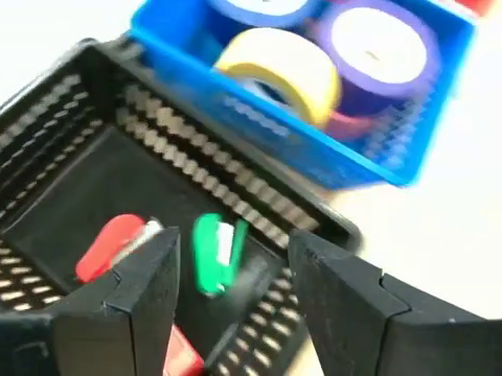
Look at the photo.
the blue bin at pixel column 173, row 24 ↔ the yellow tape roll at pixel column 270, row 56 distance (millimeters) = 56
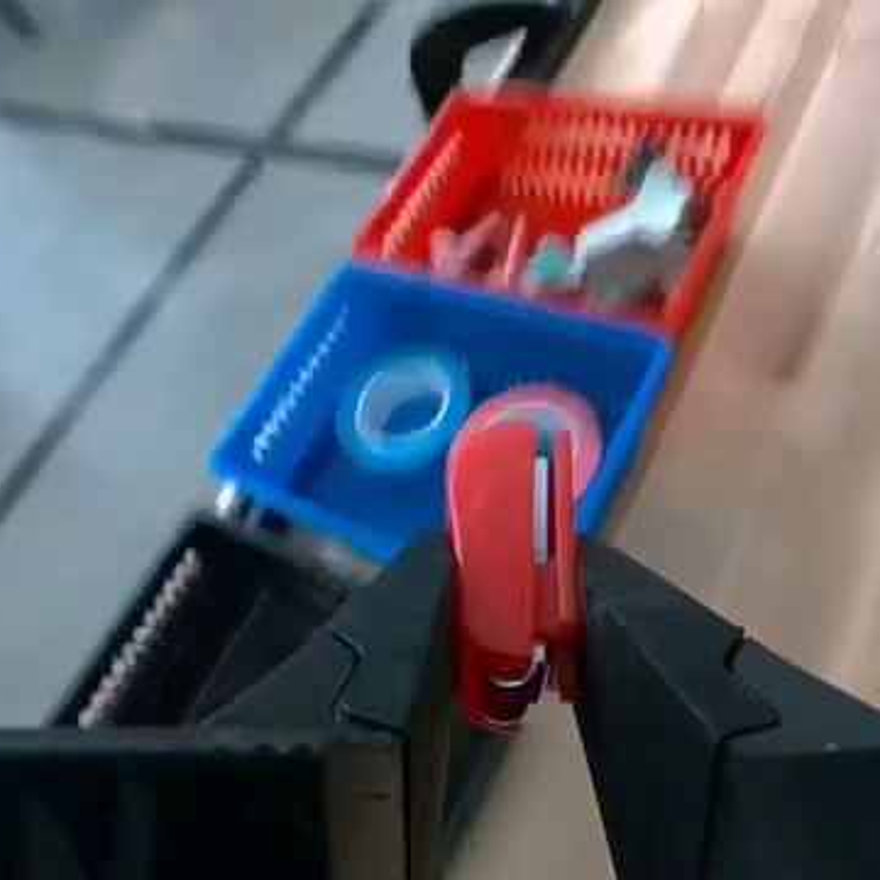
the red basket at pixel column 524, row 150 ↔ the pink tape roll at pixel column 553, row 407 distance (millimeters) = 157
